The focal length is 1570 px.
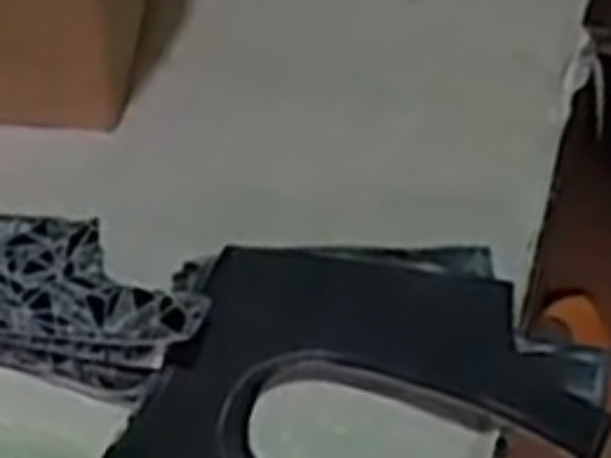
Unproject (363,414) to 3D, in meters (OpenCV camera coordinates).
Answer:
(0.024, 0.078, 0.664)

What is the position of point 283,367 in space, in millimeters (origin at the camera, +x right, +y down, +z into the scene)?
(-10, 59, 669)

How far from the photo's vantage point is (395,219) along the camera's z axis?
0.73m

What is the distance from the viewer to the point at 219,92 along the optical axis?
0.78 metres

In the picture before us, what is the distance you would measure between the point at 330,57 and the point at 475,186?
4.50 inches

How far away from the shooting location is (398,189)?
74.9 centimetres

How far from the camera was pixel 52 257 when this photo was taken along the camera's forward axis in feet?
2.28

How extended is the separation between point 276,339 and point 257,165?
0.11 m

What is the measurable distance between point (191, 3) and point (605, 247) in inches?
33.56

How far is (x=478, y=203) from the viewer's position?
732 millimetres

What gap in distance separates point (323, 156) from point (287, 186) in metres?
0.02

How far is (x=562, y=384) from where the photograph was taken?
65.9 cm

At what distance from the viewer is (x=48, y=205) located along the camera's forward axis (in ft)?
2.36

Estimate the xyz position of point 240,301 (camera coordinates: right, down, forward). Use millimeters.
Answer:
(-29, 32, 689)

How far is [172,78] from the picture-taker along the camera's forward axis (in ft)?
2.57

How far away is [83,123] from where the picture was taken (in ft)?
2.50
